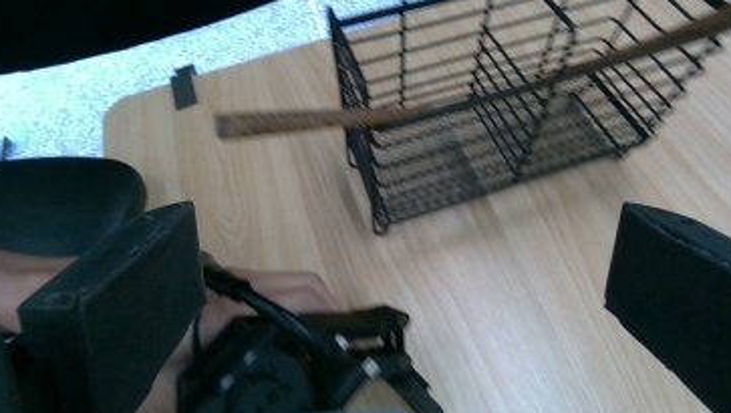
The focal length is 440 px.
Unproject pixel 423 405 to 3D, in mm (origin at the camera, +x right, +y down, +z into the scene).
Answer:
(30, 104, 231)

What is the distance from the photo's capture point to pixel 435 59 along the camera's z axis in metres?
0.403

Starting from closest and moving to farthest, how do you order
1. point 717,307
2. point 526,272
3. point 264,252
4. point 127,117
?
1. point 717,307
2. point 526,272
3. point 264,252
4. point 127,117

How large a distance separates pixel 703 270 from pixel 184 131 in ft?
1.252

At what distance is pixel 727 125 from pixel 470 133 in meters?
0.200

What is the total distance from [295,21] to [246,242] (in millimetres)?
1267

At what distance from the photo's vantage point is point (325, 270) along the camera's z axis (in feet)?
1.003

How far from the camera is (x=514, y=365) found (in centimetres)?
26.6

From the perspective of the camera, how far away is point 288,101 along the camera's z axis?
1.267 feet

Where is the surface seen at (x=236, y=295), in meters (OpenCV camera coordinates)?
(-0.055, 0.037, 0.186)

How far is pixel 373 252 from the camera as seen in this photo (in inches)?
12.20

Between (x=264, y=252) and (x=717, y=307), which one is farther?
(x=264, y=252)

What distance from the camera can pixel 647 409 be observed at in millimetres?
249

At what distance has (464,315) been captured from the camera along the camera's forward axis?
28.3cm

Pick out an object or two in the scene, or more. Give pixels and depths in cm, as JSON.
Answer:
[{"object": "long thin brown wooden stick", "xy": [502, 93], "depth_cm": 20.8}]

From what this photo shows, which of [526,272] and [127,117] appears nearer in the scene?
[526,272]

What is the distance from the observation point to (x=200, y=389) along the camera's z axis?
6.30 inches

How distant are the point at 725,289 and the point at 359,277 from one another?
245mm
